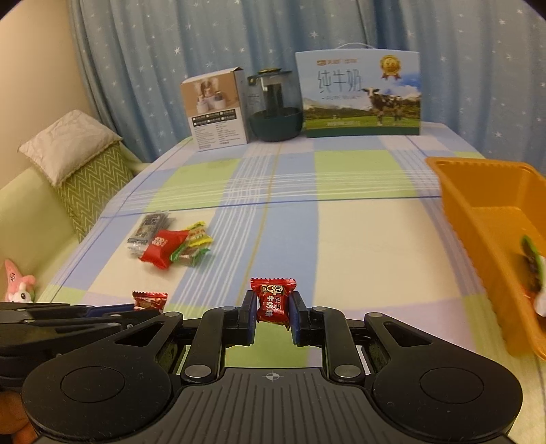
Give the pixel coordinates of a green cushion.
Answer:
[90, 174]

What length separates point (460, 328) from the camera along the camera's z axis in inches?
6.68

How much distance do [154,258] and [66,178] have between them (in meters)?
1.005

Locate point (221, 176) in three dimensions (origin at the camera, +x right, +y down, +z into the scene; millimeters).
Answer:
(-92, -112, 464)

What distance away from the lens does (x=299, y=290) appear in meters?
0.242

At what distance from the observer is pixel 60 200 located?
3.046 ft

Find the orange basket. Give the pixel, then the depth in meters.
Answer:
(478, 191), 0.267 meters

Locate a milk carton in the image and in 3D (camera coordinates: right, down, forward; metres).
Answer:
(360, 96), at (0.193, -0.304, 0.475)

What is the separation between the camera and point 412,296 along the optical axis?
0.209m

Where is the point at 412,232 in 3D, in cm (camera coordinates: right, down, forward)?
(16.7, -0.5, 27.2)

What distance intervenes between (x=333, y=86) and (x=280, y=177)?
25.8 centimetres

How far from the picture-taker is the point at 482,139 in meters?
0.559

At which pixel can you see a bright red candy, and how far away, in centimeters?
(273,301), 14.3 centimeters

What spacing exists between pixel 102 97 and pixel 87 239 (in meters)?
1.262

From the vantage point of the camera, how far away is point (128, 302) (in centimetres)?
26.2

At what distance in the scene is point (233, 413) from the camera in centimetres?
4.3

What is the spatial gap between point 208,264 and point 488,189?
0.395 meters

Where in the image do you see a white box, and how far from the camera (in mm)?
[217, 109], 539 mm

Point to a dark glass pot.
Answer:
(275, 109)

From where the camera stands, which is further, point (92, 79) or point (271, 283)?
point (92, 79)

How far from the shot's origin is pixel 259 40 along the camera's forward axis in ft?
2.245

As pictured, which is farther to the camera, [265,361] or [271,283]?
[265,361]

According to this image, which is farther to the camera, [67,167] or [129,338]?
[67,167]
